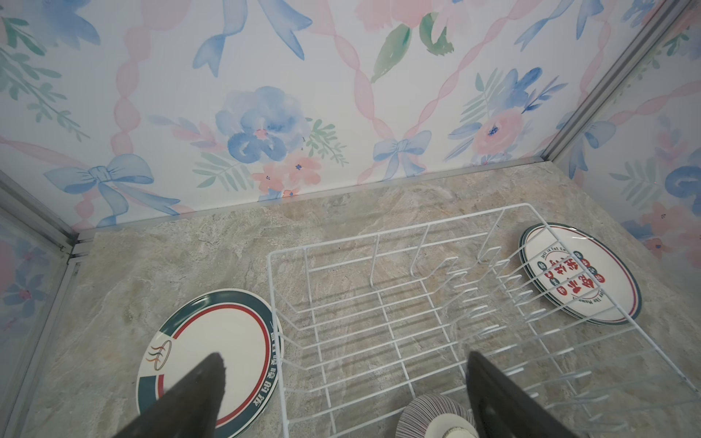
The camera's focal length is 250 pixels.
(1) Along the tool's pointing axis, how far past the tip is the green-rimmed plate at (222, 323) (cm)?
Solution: 20.6cm
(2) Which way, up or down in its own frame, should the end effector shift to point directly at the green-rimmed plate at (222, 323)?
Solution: down
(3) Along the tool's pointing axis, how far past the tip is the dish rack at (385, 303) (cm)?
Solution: 25.8cm
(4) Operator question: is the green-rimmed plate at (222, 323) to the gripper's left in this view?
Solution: yes
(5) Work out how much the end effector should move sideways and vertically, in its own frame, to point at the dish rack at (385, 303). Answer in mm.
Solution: 74mm right and 214mm down
